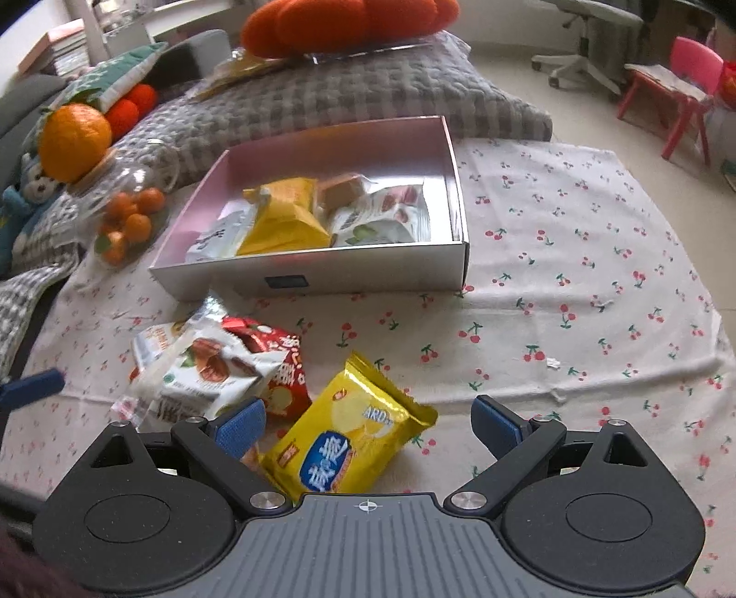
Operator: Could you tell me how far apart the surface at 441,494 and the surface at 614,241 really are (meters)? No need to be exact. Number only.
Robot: 0.24
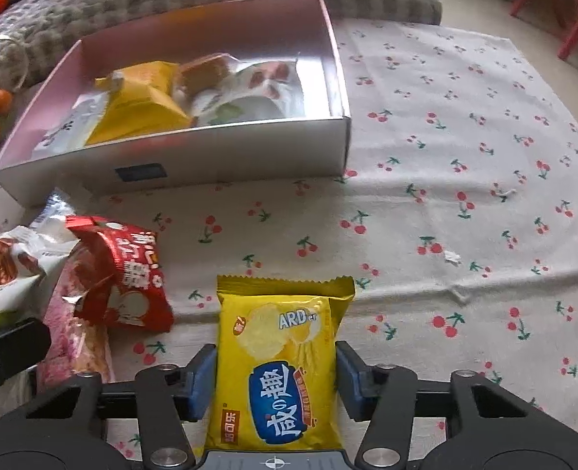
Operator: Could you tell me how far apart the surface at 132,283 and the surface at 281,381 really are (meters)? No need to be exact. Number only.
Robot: 0.08
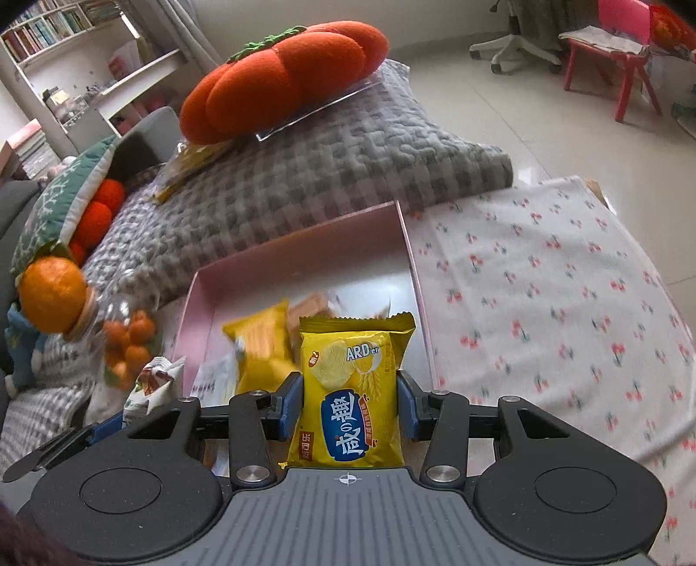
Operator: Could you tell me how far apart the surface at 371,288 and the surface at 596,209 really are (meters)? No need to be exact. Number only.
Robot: 0.26
